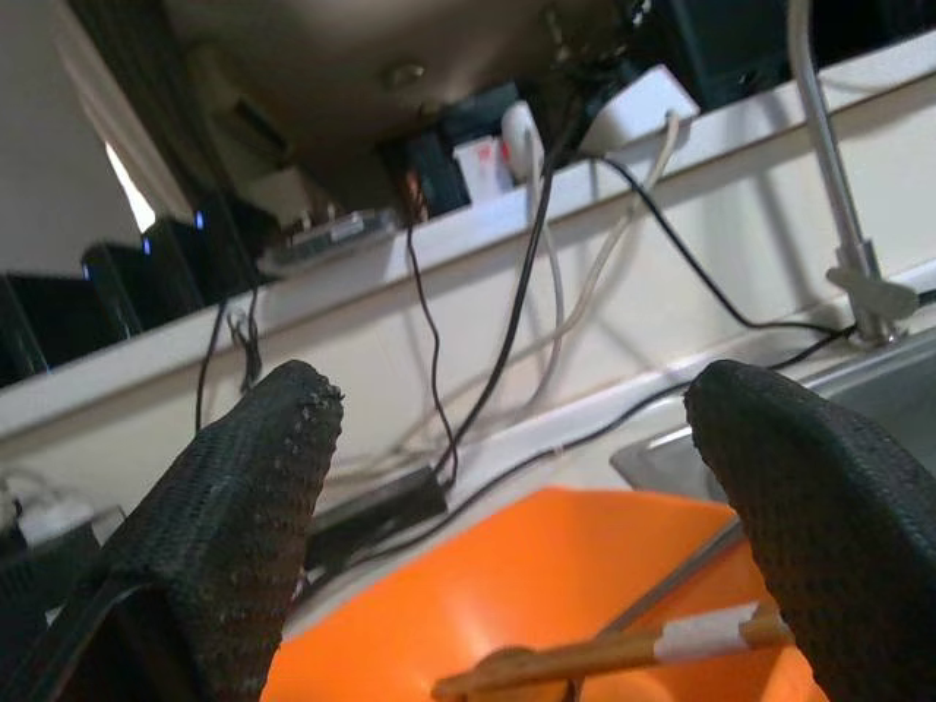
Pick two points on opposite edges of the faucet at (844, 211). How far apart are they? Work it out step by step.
True span ≈ 25.5 cm
Endpoints: (788, 52), (891, 341)
Apparent span = √((891 - 788)² + (341 - 52)²) = 307 px
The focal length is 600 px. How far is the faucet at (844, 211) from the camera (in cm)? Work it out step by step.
Depth = focal length × true span / apparent span = 600 × 25.5 / 307 = 49.8 cm
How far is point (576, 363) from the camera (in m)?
0.57
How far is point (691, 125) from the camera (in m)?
0.52
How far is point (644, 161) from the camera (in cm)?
52.0
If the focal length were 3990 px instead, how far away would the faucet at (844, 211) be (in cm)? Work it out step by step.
Depth = focal length × true span / apparent span = 3990 × 25.5 / 307 = 331.4 cm
